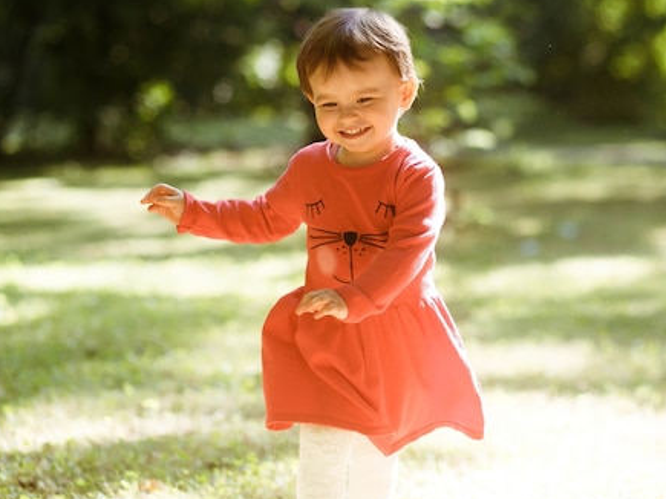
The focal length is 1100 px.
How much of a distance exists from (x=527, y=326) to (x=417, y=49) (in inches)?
164

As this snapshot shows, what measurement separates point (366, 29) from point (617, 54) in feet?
88.9

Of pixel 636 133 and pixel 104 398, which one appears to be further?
pixel 636 133

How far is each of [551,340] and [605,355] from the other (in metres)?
0.41

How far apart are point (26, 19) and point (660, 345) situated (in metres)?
10.9

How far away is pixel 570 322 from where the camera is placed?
21.1 feet

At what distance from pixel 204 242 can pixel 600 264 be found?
334cm

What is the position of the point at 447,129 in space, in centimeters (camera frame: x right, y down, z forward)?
(117, -122, 1117)

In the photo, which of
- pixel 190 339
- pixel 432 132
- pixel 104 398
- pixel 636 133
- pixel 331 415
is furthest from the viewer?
pixel 636 133

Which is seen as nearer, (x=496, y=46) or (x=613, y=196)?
(x=496, y=46)

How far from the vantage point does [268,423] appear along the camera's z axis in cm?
286

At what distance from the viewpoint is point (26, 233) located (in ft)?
32.5

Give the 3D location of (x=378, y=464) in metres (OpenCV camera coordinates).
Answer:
(0.13, 0.60, 3.04)

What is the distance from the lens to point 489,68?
11.6 m

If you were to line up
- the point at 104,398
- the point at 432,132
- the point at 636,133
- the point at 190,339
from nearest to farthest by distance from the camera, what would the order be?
the point at 104,398 < the point at 190,339 < the point at 432,132 < the point at 636,133

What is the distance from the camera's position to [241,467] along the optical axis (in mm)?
3880

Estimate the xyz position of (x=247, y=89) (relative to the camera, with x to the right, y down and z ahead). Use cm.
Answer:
(-138, -257, 1776)

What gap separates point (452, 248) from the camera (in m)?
9.24

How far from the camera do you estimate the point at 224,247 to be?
30.6 ft

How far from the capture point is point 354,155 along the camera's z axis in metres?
2.94

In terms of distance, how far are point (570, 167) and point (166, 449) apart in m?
13.9

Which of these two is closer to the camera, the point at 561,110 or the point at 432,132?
the point at 432,132

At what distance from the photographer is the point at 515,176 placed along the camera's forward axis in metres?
15.6
